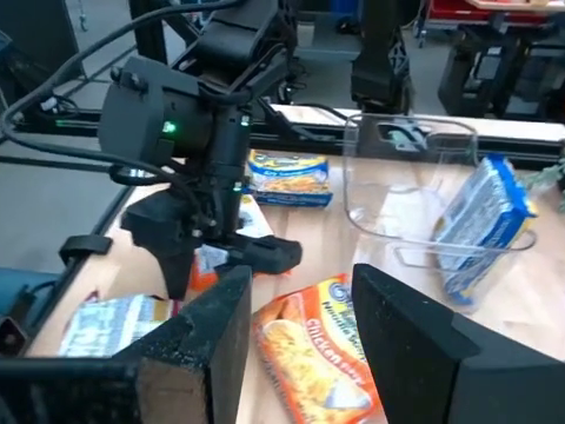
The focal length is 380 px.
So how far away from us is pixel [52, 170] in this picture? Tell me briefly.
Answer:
Looks like 7.1 feet.
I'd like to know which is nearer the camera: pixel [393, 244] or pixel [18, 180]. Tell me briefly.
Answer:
Looks like pixel [393, 244].
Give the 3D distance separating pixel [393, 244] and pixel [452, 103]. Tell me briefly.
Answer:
Approximately 9.2 feet.
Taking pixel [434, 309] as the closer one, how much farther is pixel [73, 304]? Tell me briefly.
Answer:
About 1.0 feet.
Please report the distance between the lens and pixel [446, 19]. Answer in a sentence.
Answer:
It's about 11.3 feet away.
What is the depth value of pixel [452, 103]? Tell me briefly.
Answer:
9.2 feet.
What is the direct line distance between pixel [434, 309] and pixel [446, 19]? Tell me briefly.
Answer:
Close to 13.3 feet.
